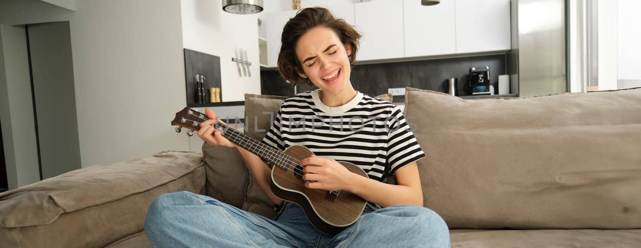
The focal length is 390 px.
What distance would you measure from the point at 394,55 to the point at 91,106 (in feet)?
9.89

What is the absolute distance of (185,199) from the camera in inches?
37.3

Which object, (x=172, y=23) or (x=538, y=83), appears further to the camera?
(x=538, y=83)

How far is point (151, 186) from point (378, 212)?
752 mm

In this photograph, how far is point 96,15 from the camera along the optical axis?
9.33 ft

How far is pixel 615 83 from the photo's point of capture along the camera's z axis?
2110mm

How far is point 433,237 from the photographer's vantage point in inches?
31.9

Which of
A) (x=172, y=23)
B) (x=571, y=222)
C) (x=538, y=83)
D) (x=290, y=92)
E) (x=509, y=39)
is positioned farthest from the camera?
(x=290, y=92)

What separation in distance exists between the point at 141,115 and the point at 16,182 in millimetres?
1355

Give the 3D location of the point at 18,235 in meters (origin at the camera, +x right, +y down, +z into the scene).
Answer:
(-0.71, 0.26, 0.91)

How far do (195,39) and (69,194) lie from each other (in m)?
2.11

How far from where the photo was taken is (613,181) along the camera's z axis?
1149mm

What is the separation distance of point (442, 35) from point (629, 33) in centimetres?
240

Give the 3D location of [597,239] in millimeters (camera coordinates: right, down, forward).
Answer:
(754, 314, 1078)

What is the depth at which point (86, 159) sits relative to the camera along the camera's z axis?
9.69 feet

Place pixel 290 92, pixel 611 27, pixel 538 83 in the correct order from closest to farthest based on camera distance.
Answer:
1. pixel 611 27
2. pixel 538 83
3. pixel 290 92

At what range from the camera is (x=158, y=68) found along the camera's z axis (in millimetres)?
2805

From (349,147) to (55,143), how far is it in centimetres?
296

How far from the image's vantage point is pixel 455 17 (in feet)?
13.6

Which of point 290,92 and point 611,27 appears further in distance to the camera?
point 290,92

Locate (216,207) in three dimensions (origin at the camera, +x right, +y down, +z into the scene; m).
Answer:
(-0.25, 0.20, 0.95)

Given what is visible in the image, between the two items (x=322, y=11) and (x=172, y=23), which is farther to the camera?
(x=172, y=23)

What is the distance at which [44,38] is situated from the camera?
3.03m
